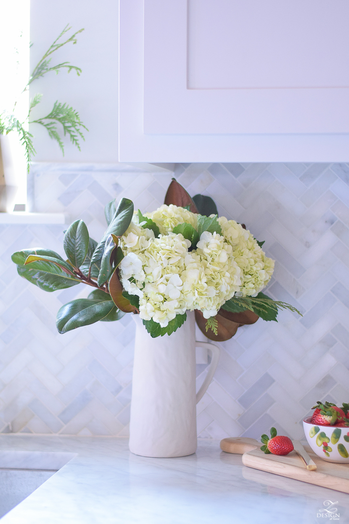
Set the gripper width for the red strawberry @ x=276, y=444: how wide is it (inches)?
1.5
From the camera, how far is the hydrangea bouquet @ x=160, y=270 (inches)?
39.5
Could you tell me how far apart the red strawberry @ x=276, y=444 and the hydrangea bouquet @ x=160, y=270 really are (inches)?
13.0
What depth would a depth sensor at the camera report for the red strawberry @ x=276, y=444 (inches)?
42.1
